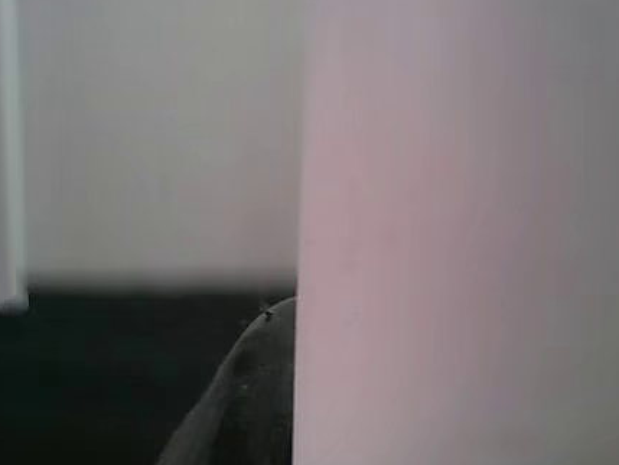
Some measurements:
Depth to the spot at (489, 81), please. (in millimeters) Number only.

55

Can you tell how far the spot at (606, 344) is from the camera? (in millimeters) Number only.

61

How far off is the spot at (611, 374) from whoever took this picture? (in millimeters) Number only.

61

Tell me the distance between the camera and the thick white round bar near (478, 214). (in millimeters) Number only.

58

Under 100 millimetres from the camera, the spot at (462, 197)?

Yes.

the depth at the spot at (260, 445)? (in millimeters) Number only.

60

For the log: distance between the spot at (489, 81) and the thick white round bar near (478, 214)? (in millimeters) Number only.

13

